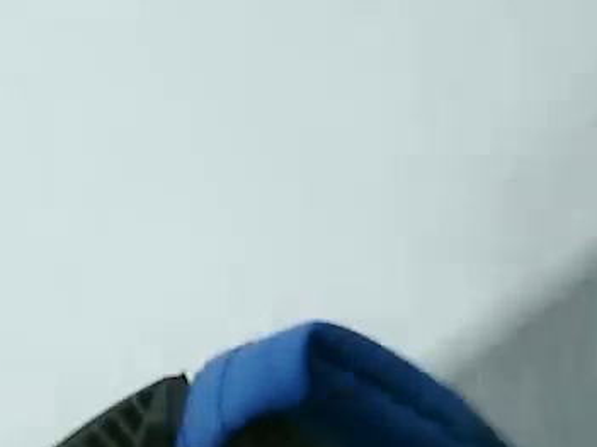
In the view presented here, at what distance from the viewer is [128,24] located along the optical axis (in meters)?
0.459

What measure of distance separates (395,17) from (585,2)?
11.4 centimetres

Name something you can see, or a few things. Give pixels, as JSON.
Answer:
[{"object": "blue shirt", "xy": [381, 435]}]

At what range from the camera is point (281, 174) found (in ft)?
1.631

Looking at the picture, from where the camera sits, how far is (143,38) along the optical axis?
0.462 m

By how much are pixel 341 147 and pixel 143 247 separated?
0.473 feet

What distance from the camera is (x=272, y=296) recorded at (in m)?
0.519

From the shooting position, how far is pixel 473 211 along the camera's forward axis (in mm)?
520

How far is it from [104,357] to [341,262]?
176 millimetres

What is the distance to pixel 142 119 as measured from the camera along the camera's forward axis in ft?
1.563

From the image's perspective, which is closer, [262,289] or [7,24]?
[7,24]

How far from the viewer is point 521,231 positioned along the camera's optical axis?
52.7cm

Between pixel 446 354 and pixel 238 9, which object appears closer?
pixel 238 9

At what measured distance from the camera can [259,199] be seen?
1.640 ft

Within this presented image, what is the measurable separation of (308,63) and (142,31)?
0.103 metres

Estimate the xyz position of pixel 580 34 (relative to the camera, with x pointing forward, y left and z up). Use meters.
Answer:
(0.490, -0.171, 0.114)

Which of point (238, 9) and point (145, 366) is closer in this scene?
point (238, 9)

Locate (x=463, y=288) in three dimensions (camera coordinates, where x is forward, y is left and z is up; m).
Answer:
(0.534, -0.113, -0.045)
